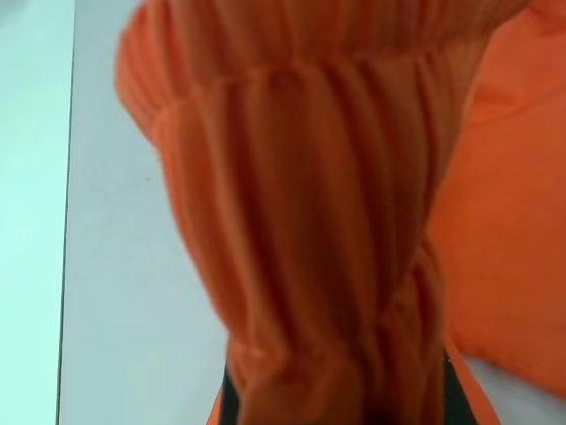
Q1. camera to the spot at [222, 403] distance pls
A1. Close to 7.4 centimeters.

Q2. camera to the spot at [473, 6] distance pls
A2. Close to 8.5 centimeters.

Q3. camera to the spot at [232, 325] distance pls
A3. Close to 7.2 centimeters.

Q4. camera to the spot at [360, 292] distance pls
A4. Close to 7.0 centimeters.

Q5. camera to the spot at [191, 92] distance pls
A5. Close to 7.6 centimeters.

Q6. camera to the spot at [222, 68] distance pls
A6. Close to 7.0 centimeters.

